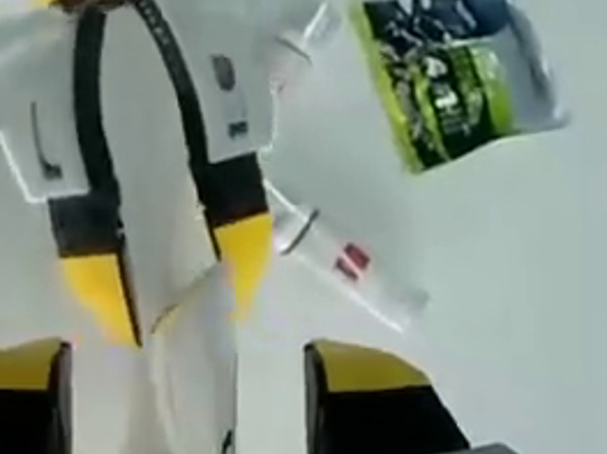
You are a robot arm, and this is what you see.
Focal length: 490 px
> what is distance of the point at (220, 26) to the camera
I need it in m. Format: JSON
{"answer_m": 0.136}
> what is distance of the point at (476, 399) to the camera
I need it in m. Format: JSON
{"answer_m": 0.295}
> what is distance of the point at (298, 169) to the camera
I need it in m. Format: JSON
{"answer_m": 0.277}
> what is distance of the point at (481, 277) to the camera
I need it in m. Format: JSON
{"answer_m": 0.303}
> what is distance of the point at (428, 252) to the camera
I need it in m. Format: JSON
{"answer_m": 0.294}
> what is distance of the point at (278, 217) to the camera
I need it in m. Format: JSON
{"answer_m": 0.246}
